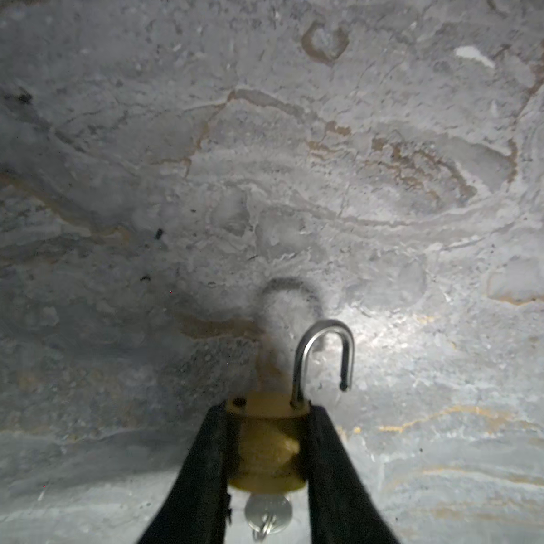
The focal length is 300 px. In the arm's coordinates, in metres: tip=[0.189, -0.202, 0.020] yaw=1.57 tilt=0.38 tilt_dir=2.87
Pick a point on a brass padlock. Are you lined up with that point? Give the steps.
Brass padlock: pixel (266, 416)
Going straight down, the gripper lands at: (267, 430)
Offset right in the picture ≈ -0.001 m
Offset up in the picture ≈ 0.009 m
Picture right, in the arm's axes = (cos(yaw), sin(yaw)) = (cos(1.57), sin(1.57)) = (0.001, 1.000)
Picture up, in the arm's axes = (-sin(yaw), cos(yaw)) = (-1.000, 0.001)
Move = offset right × picture right + offset up × picture up = -0.001 × (0.001, 1.000) + 0.009 × (-1.000, 0.001) = (-0.009, -0.001) m
Target = tip + move = (0.189, -0.202) + (-0.009, -0.001) = (0.180, -0.203) m
Length of the move = √((-0.009)² + (-0.001)²) = 0.009 m
Lined up (within 0.02 m)? 0.009 < 0.02, so yes
